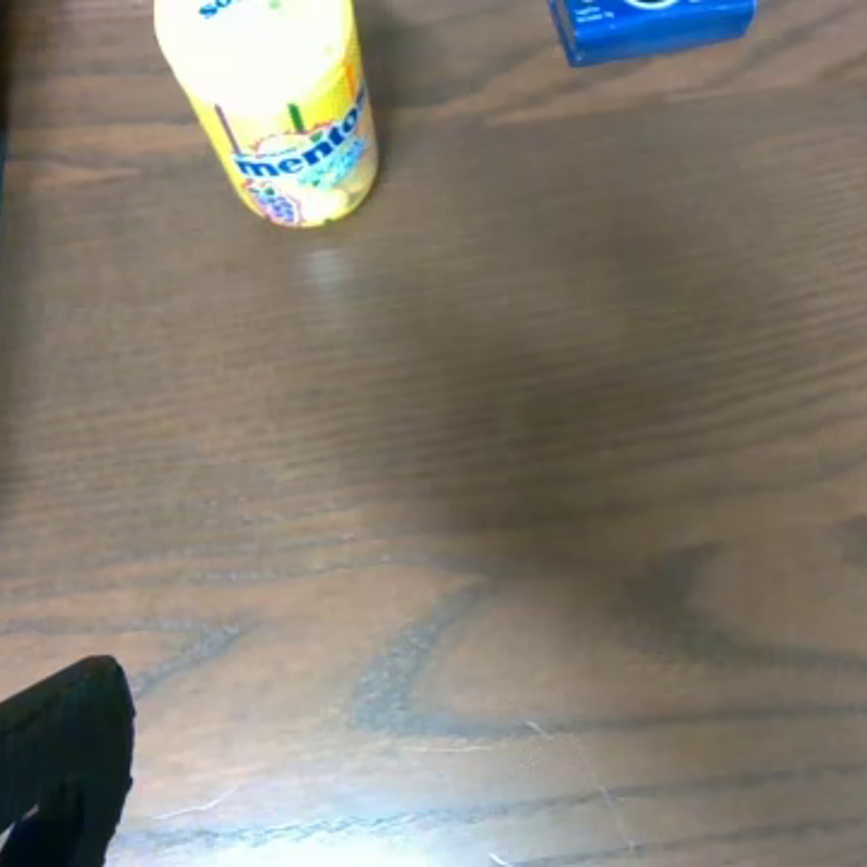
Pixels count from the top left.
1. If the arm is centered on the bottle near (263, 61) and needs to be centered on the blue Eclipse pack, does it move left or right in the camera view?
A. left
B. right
B
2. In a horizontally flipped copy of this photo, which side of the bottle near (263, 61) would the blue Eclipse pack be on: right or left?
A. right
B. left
B
